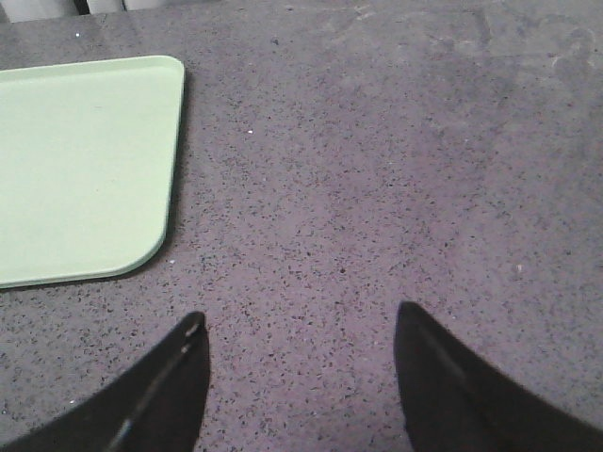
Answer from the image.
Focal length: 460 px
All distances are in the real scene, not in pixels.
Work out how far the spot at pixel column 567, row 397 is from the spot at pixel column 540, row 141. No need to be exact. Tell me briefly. ~0.21 m
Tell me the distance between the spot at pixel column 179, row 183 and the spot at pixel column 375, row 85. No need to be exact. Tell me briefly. roughly 0.21 m
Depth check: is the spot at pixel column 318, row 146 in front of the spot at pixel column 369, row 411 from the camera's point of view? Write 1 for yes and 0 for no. 0
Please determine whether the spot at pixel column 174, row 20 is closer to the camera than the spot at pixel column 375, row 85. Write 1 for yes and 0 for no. 0
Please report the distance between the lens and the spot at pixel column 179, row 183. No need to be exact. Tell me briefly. 0.37 m, roughly.
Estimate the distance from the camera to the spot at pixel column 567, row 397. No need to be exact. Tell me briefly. I'd estimate 0.25 m.
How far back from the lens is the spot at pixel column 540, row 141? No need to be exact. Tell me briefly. It's roughly 0.38 m from the lens.
